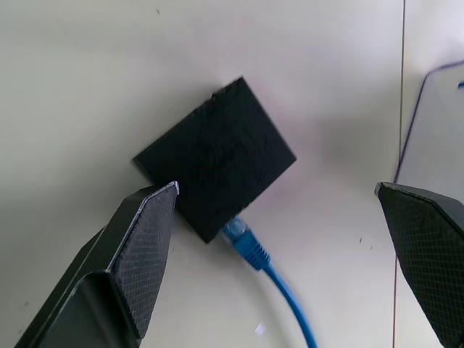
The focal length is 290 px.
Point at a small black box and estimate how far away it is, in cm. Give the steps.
Location: (214, 156)
Edges: (180, 193), (269, 118)
Size in pixels = √((269 - 180)² + (193 - 118)²) = 116 px
Actual size ≈ 4.6 cm
Depth = focal length · actual size / size in pixels = 290 · 4.6 / 116 = 11.5 cm
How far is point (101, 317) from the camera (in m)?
0.059
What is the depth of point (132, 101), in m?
0.106
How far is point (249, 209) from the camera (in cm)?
12.5
